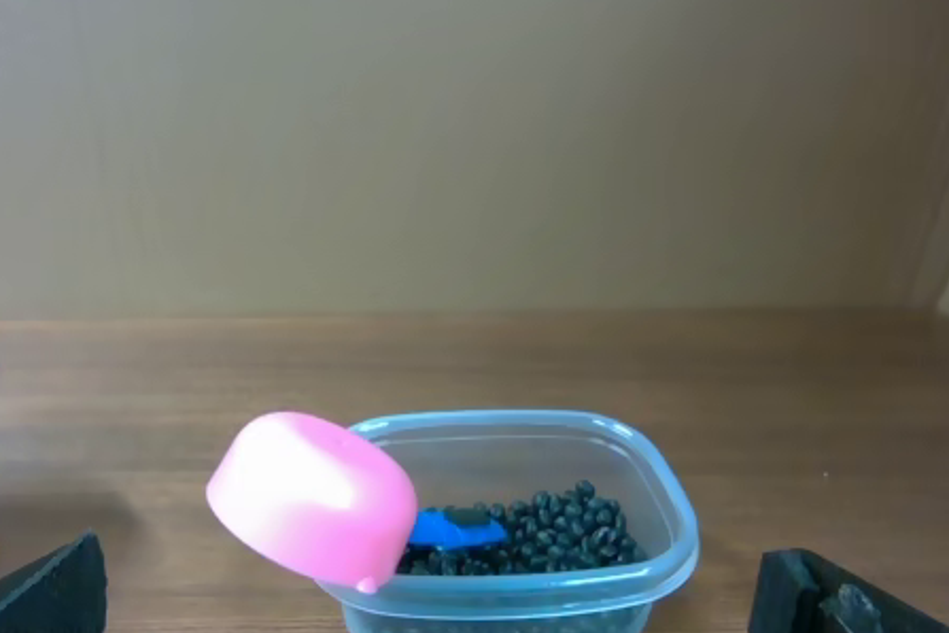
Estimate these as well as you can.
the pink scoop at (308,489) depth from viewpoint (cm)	21.8
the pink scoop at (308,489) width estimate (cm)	6.7
